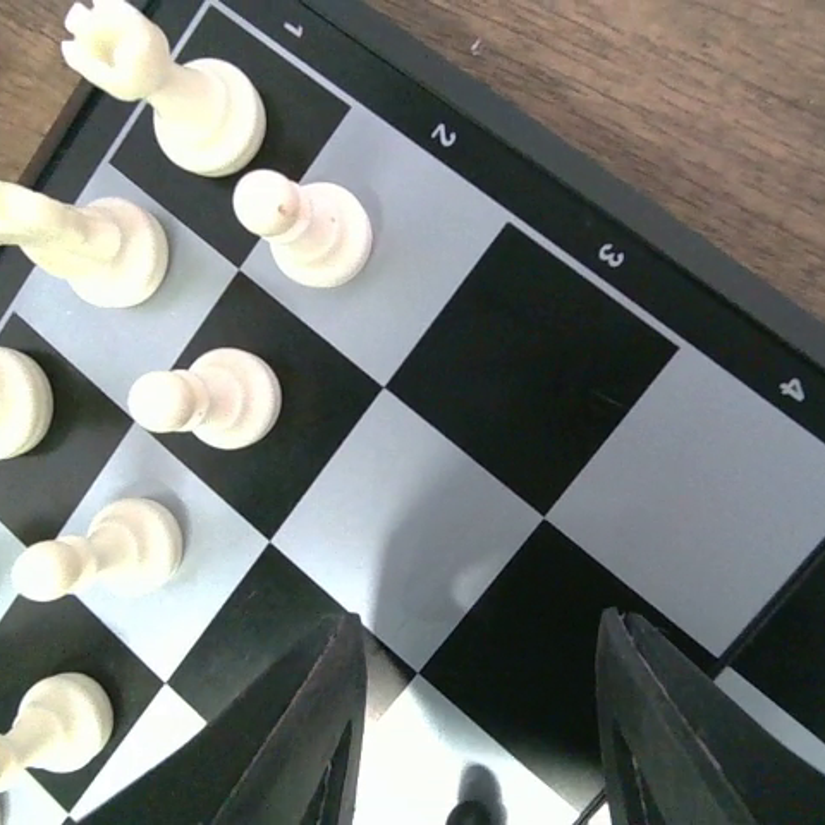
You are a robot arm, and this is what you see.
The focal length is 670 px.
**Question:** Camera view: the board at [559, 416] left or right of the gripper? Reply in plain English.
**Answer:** Right!

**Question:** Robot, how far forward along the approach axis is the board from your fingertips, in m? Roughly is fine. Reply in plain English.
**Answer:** About 0.02 metres, forward only.

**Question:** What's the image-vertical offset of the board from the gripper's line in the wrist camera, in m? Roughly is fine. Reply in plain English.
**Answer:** 0.03 metres up.

